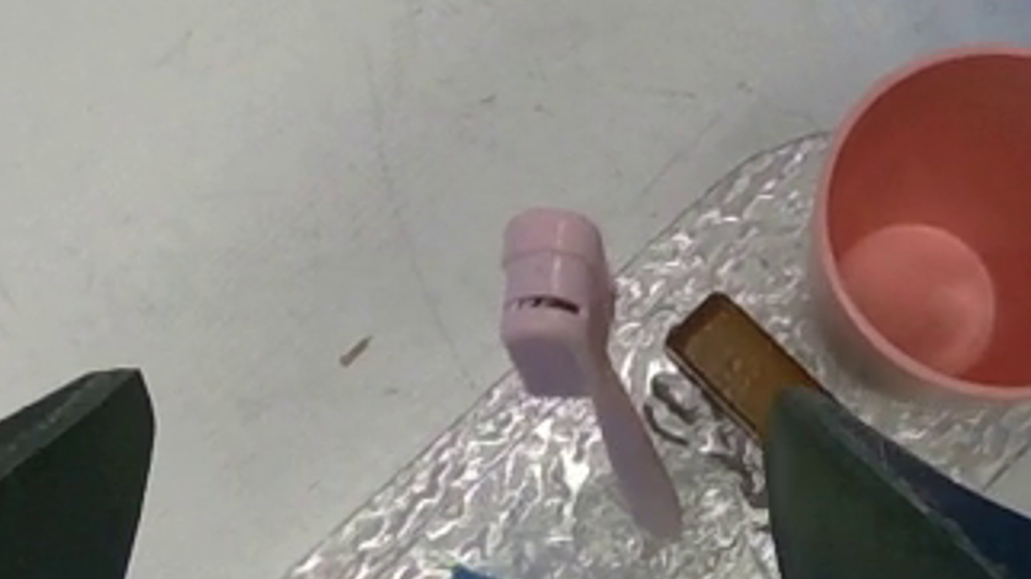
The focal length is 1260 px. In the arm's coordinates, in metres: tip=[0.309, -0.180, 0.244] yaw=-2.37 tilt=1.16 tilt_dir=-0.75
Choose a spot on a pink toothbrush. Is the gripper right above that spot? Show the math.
Pink toothbrush: pixel (558, 283)
Spot straight below the gripper: (581, 535)
Error right in the picture ≈ 0.010 m
Error up in the picture ≈ 0.024 m
Picture right, in the arm's axes = (cos(yaw), sin(yaw)) = (cos(-2.37), sin(-2.37)) = (-0.717, -0.697)
Picture up, in the arm's axes = (-sin(yaw), cos(yaw)) = (0.697, -0.717)
Move = error right × picture right + error up × picture up = 0.010 × (-0.717, -0.697) + 0.024 × (0.697, -0.717) = (0.010, -0.024) m
New position = tip + move = (0.309, -0.180) + (0.010, -0.024) = (0.319, -0.204) m
Length of the move = √(0.010² + (-0.024)²) = 0.026 m
Lined up (within 0.02 m)? 0.026 ≥ 0.02, so no
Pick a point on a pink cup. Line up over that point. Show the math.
Pink cup: pixel (1000, 222)
Spot straight below the gripper: (581, 535)
Error right in the picture ≈ 0.118 m
Error up in the picture ≈ 0.082 m
Picture right, in the arm's axes = (cos(yaw), sin(yaw)) = (cos(-2.37), sin(-2.37)) = (-0.717, -0.697)
Picture up, in the arm's axes = (-sin(yaw), cos(yaw)) = (0.697, -0.717)
Move = error right × picture right + error up × picture up = 0.118 × (-0.717, -0.697) + 0.082 × (0.697, -0.717) = (-0.027, -0.141) m
New position = tip + move = (0.309, -0.180) + (-0.027, -0.141) = (0.282, -0.321) m
Length of the move = √((-0.027)² + (-0.141)²) = 0.144 m
Lined up already (within 0.02 m)? 0.144 ≥ 0.02, so no
